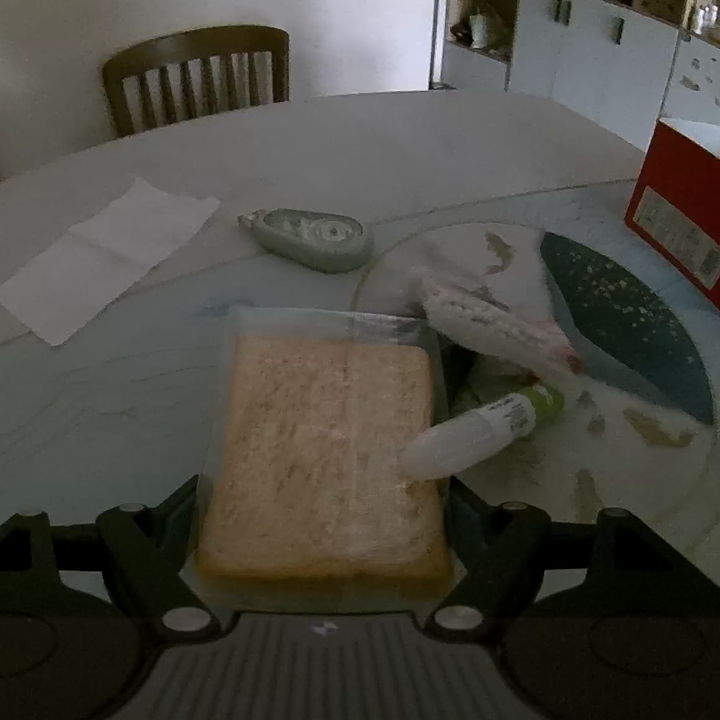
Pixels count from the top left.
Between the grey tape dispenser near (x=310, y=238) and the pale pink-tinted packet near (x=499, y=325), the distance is 155 millimeters.
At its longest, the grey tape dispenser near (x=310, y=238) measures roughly 85 millimeters.
